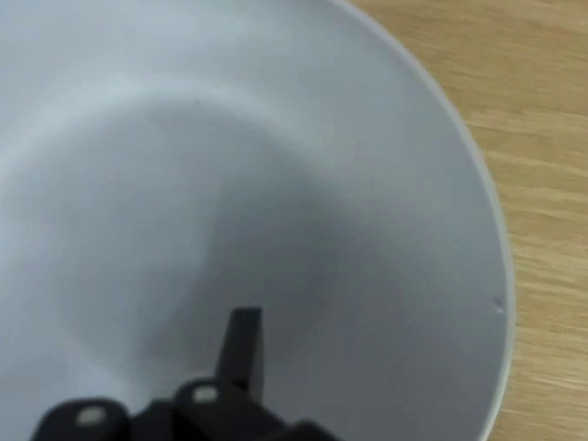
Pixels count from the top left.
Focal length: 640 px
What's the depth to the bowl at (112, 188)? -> That's 7.8 inches.
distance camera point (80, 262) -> About 8.0 inches.
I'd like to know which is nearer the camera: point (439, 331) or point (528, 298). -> Point (439, 331), by the look of it.
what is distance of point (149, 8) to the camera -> 6.1 inches.
